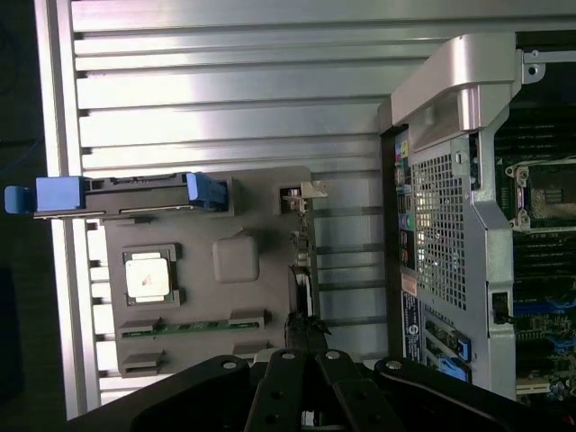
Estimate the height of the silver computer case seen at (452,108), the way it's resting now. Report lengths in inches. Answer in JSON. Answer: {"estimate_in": 6.6}
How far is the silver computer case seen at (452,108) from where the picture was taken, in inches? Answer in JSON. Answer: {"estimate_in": 9.4}
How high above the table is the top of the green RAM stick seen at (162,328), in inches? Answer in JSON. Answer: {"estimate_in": 1.3}
